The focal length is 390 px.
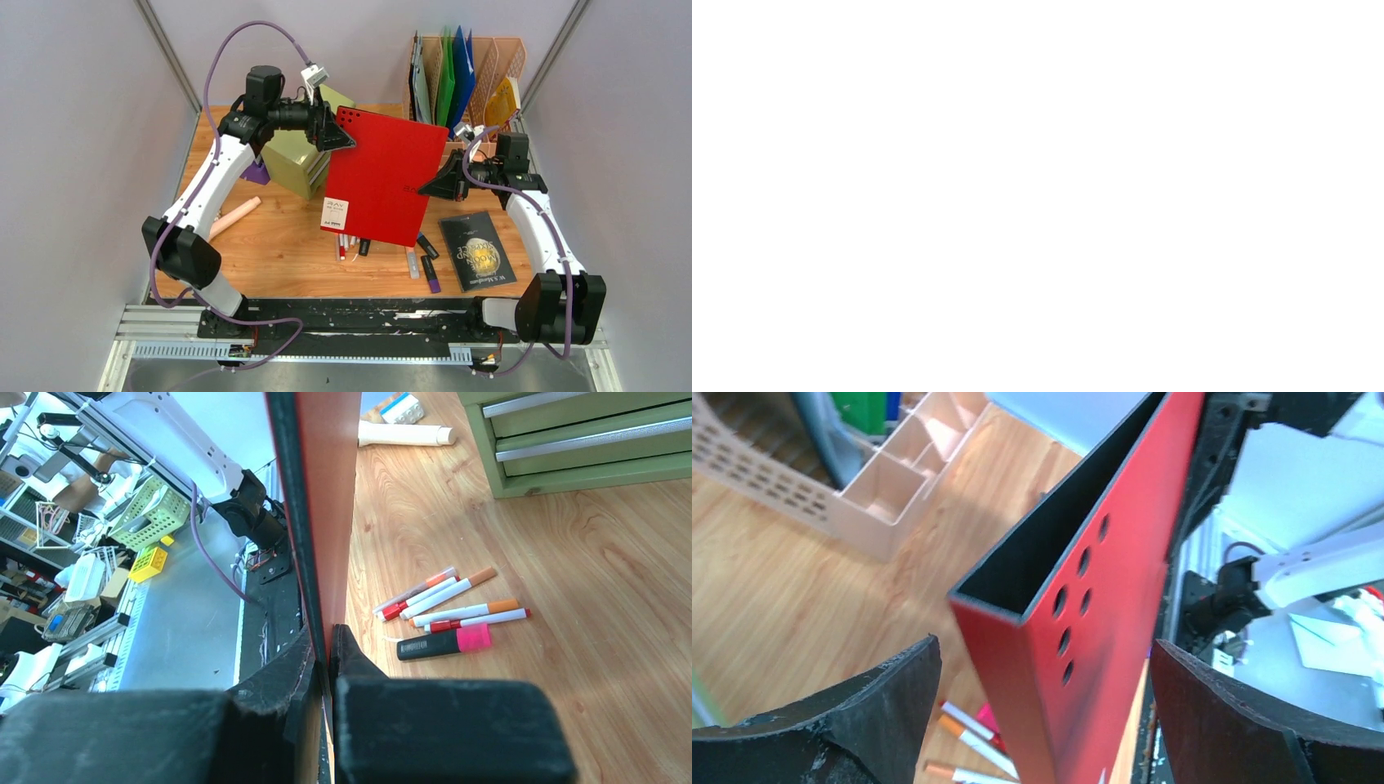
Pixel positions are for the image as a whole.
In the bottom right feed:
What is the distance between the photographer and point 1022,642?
0.084 m

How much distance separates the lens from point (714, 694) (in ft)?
1.239

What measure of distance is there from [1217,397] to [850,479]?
0.387 metres

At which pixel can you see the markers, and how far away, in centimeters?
(969, 777), 42.2 centimeters

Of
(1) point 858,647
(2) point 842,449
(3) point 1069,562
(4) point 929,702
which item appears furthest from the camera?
(1) point 858,647

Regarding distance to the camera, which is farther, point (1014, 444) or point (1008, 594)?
point (1014, 444)

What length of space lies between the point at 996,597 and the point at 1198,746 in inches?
2.60

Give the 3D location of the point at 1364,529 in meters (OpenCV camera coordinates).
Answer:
(0.383, -0.068, 0.448)

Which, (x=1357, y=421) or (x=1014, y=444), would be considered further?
(x=1014, y=444)

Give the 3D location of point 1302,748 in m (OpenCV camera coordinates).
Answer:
(0.042, 0.026, 0.060)

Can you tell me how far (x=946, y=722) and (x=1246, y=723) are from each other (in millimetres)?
408

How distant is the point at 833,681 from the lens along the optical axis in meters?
0.421

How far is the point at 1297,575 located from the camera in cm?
48.3

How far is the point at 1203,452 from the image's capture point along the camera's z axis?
0.285m

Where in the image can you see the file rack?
(883, 496)

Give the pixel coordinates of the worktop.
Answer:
(765,596)

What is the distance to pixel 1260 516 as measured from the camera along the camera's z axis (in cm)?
82.4

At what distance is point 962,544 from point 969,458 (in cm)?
16.4

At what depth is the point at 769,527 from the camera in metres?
0.466

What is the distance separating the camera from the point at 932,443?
533 millimetres
